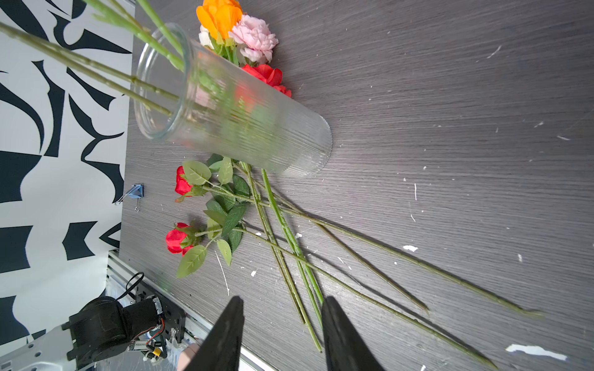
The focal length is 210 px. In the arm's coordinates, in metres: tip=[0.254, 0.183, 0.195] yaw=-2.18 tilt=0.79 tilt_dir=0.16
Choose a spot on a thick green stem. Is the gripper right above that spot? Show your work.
Thick green stem: pixel (287, 232)
Going straight down, the gripper lands at: (370, 243)
Gap right in the image ≈ -0.108 m
Gap up in the image ≈ 0.005 m
Image right, in the arm's axes = (cos(yaw), sin(yaw)) = (cos(-2.18), sin(-2.18)) = (-0.572, -0.820)
Image up, in the arm's axes = (-sin(yaw), cos(yaw)) = (0.820, -0.572)
Move = gap right * image right + gap up * image up = -0.108 * (-0.572, -0.820) + 0.005 * (0.820, -0.572) = (0.066, 0.086) m
New position = tip + move = (0.254, 0.183) + (0.066, 0.086) = (0.320, 0.269) m
Distance to move = sqrt(0.066^2 + 0.086^2) = 0.108 m
Lined up (within 0.02 m)? 0.108 >= 0.02, so no
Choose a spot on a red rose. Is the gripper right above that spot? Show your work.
Red rose: pixel (269, 75)
Going straight down, the gripper lands at: (370, 243)
Gap right in the image ≈ -0.119 m
Gap up in the image ≈ 0.211 m
Image right, in the arm's axes = (cos(yaw), sin(yaw)) = (cos(-2.18), sin(-2.18)) = (-0.572, -0.820)
Image up, in the arm's axes = (-sin(yaw), cos(yaw)) = (0.820, -0.572)
Move = gap right * image right + gap up * image up = -0.119 * (-0.572, -0.820) + 0.211 * (0.820, -0.572) = (0.241, -0.023) m
New position = tip + move = (0.254, 0.183) + (0.241, -0.023) = (0.495, 0.160) m
Distance to move = sqrt(0.241^2 + (-0.023)^2) = 0.242 m
Lined up (within 0.02 m)? 0.242 >= 0.02, so no
